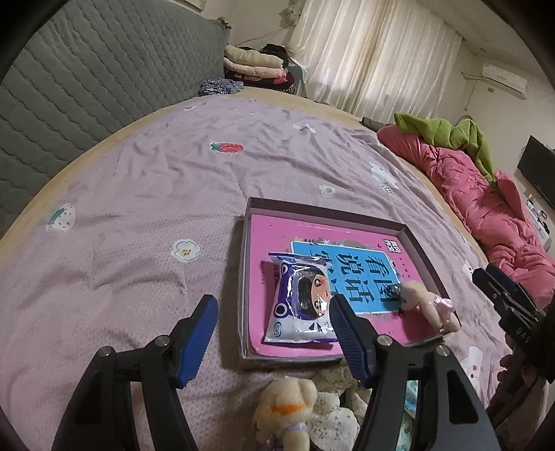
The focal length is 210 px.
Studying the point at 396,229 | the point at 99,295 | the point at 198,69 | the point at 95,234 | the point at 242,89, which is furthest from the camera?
the point at 242,89

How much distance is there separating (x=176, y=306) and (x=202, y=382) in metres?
0.082

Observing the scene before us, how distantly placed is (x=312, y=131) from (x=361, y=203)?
1.261ft

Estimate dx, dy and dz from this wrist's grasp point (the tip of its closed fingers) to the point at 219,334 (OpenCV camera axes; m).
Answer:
(-0.052, 0.051, 0.053)

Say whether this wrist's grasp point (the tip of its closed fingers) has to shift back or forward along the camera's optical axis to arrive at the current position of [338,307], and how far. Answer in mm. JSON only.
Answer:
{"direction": "back", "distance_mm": 32}

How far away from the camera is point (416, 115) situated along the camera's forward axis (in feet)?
6.837

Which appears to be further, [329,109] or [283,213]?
[329,109]

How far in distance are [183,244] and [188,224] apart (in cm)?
3.4

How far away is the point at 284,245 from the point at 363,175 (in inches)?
13.85

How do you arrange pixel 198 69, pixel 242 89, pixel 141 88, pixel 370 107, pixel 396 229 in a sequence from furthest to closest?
pixel 370 107
pixel 242 89
pixel 198 69
pixel 141 88
pixel 396 229

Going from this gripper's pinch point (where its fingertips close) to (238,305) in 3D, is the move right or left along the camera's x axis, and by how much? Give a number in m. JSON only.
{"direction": "left", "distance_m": 0.032}

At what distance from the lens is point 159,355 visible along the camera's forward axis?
6.5 centimetres

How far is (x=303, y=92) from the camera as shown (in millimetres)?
2112

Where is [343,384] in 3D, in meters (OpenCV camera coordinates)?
(0.052, 0.109, 0.132)

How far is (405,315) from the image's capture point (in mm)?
236

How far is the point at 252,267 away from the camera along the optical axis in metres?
0.247

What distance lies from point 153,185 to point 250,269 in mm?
216

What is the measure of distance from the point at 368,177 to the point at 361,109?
2.415 m

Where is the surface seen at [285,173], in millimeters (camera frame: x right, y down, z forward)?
(21, -138, 412)

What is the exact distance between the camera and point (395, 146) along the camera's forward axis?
862 mm

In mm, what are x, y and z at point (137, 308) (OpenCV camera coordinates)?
(-141, 67, 178)

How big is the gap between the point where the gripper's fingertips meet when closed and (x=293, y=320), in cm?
6.6

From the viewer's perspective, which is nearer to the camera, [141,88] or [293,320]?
[293,320]

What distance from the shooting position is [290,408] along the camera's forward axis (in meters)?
0.109

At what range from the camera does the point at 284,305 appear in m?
0.190

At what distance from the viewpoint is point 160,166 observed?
1.094 ft

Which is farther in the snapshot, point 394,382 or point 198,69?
point 198,69
